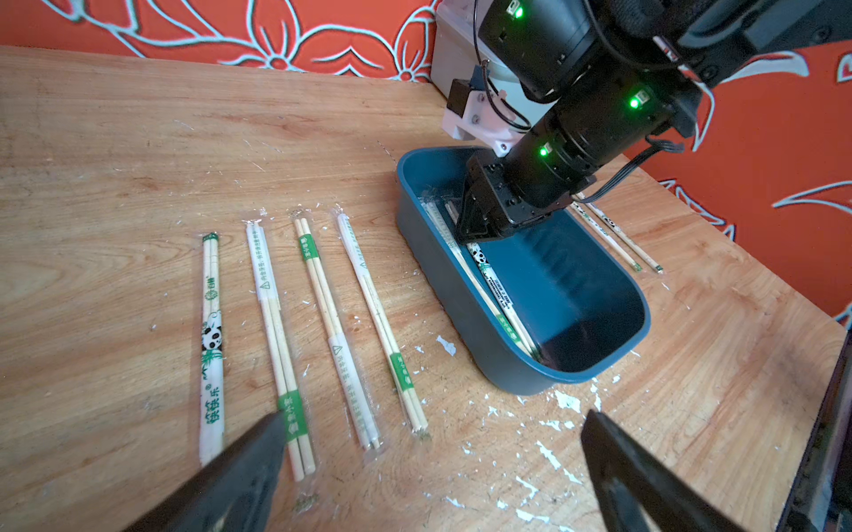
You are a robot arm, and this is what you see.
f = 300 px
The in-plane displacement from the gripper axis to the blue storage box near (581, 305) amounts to 0.156 m right and 0.090 m down.
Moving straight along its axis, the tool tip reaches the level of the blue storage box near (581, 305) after 0.190 m.
